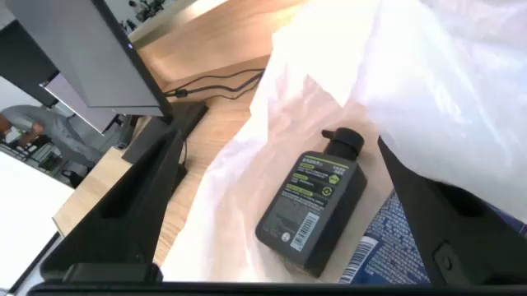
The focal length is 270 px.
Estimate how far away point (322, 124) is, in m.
0.30
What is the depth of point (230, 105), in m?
0.57
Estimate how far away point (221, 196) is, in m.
0.23
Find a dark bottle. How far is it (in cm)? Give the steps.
Location: (317, 201)
Opposite edges: (287, 175), (351, 215)
Span in the image = √((351 - 287)² + (215 - 175)²) = 75 px
True span ≈ 7.0 cm
Distance from the camera = focal length × true span / span in the image = 270 × 7.0 / 75 = 25.2 cm
